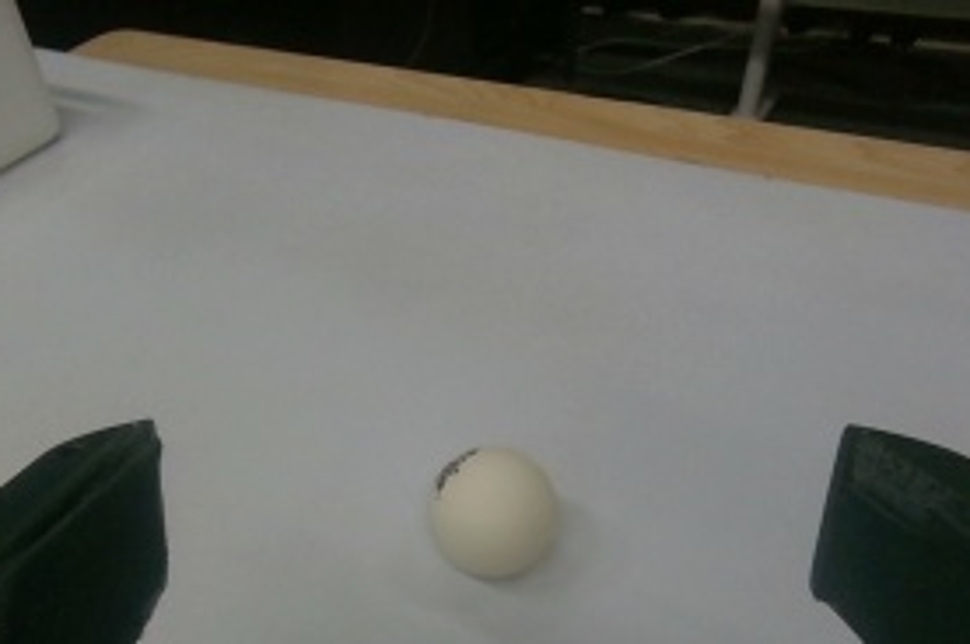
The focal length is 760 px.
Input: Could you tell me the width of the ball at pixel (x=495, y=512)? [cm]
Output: 3.9
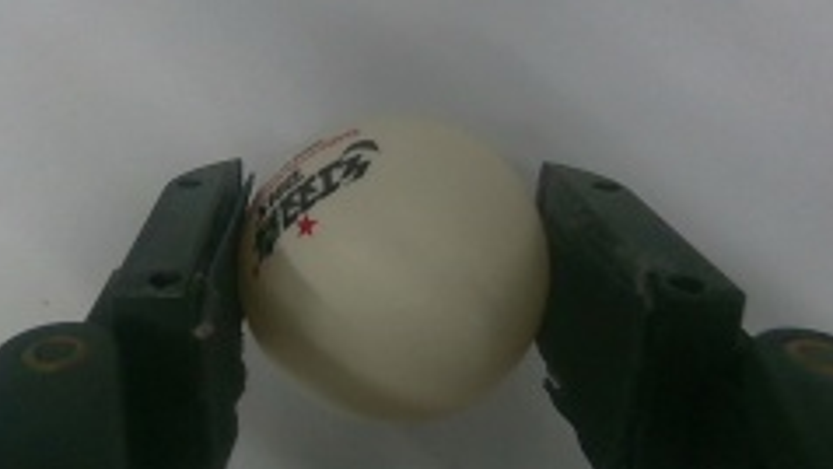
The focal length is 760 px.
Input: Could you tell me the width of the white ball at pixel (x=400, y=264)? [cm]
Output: 3.6
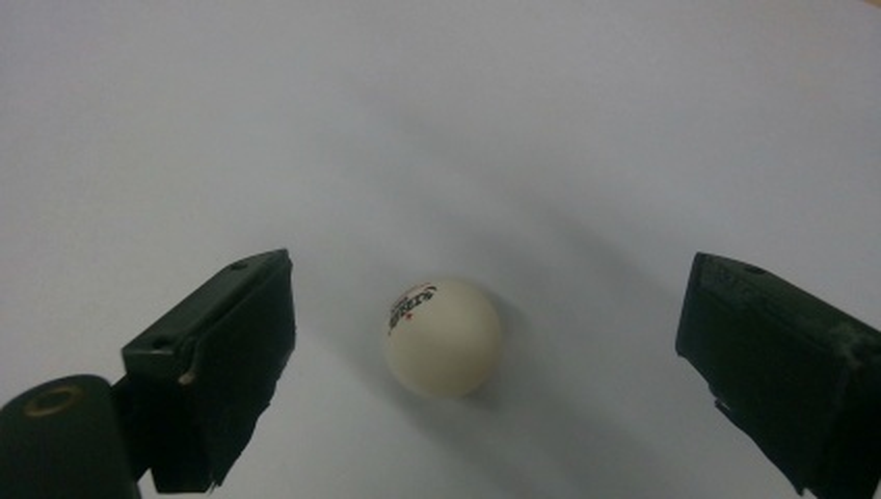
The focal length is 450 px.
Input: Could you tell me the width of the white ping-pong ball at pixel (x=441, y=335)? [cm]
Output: 3.7
